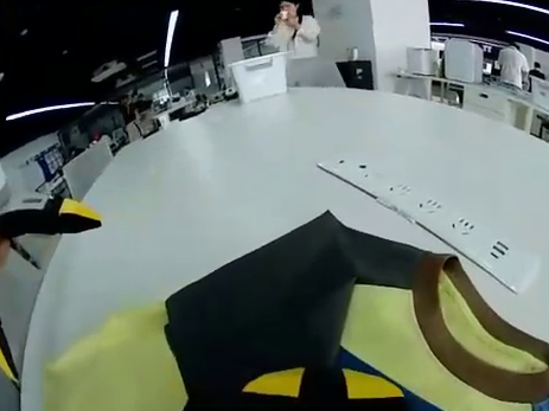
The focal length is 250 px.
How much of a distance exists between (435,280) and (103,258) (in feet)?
1.298

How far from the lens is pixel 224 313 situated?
155 millimetres

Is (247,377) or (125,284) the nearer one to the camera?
(247,377)

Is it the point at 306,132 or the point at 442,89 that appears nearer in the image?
the point at 306,132

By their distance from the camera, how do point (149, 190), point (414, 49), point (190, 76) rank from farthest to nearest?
point (190, 76)
point (414, 49)
point (149, 190)

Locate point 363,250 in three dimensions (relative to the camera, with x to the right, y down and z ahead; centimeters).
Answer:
(7.0, 3.5, 18.6)

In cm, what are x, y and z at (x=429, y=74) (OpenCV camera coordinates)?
(133.5, -132.9, 178.4)

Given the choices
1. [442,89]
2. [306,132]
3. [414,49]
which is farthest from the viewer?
[442,89]

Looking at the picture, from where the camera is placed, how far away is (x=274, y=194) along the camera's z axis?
30.5 cm

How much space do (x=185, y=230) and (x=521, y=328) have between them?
0.342 meters

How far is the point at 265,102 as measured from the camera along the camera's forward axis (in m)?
1.061

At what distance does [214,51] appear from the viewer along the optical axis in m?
5.453

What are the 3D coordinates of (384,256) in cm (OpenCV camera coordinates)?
(8.4, 3.8, 17.4)

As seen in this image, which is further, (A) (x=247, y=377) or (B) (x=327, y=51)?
(B) (x=327, y=51)

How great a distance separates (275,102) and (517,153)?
862mm

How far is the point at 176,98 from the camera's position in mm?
4943

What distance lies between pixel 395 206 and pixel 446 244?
0.228 feet

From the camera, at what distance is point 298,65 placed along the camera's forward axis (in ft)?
5.216

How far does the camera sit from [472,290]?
12.6 centimetres

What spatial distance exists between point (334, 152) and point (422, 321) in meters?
0.307

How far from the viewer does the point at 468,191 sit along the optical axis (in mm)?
230

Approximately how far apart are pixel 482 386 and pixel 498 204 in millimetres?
218

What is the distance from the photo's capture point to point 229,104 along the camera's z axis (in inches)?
52.12
